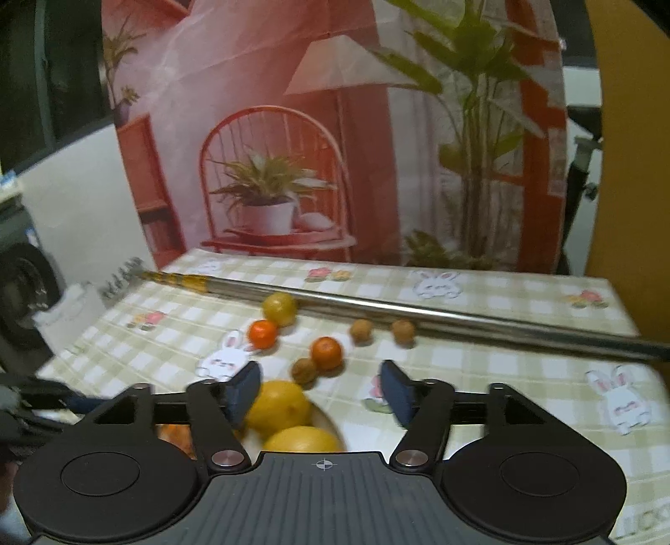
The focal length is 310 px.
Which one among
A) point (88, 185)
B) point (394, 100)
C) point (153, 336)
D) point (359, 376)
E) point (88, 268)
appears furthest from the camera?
point (88, 268)

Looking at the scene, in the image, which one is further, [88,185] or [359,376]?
[88,185]

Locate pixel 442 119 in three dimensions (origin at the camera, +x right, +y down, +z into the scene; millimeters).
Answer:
(255, -369, 551)

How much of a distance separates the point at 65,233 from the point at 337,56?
1.58 meters

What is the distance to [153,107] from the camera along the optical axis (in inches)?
28.70

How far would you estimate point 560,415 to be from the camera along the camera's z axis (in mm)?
239

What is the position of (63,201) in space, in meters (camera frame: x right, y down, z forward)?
(-1.333, -0.481, 1.161)

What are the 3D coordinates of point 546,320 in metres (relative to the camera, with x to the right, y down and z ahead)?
(0.322, 0.036, 0.364)

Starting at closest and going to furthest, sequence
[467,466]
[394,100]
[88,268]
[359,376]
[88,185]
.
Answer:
[467,466]
[359,376]
[394,100]
[88,185]
[88,268]

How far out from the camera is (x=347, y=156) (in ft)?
2.19

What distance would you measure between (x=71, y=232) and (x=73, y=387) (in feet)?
4.42

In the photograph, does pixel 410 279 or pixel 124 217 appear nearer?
pixel 410 279

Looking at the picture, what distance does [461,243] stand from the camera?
0.69m

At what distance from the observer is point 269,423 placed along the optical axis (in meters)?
0.25

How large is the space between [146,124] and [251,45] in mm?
436

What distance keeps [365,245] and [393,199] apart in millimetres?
145

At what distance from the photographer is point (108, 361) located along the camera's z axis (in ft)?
1.43

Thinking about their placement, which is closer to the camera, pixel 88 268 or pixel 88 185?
pixel 88 185

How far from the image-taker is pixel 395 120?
585 millimetres

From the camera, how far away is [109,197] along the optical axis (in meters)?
1.25

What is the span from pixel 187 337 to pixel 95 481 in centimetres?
45.9

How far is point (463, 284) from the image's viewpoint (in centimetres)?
47.5

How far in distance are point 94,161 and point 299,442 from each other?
1624mm
